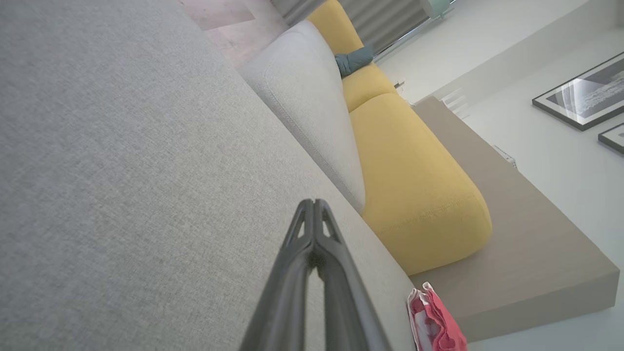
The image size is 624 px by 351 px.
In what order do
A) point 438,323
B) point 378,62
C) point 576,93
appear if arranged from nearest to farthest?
point 438,323, point 576,93, point 378,62

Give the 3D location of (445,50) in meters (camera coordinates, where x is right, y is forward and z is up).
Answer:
(1.228, 2.145, 1.248)

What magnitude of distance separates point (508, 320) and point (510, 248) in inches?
9.26

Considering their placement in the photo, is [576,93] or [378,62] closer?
[576,93]

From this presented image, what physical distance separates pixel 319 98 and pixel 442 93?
1.433 m

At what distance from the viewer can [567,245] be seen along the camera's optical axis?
2.283 ft

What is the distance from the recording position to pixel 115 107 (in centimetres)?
17.3

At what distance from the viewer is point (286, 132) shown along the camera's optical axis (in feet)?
1.471

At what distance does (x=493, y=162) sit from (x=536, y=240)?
1.424 feet

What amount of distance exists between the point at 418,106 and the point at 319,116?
1.408 metres

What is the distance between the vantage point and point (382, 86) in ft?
5.492

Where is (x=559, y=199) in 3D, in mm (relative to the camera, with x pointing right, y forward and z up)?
(1129, 1036, -59)

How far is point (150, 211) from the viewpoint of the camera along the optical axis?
0.161 m

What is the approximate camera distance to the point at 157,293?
14.5 centimetres

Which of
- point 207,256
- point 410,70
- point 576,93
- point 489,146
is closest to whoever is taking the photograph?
point 207,256

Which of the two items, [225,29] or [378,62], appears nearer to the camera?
[225,29]

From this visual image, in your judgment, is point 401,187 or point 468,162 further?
point 468,162

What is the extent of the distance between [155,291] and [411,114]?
1.356 meters

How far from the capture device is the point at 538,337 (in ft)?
2.570

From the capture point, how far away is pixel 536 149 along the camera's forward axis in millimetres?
1264

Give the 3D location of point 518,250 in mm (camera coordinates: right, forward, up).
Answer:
(697, 776, -216)

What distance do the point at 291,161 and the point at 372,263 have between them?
0.816 ft

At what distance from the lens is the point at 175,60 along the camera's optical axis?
25.7 centimetres
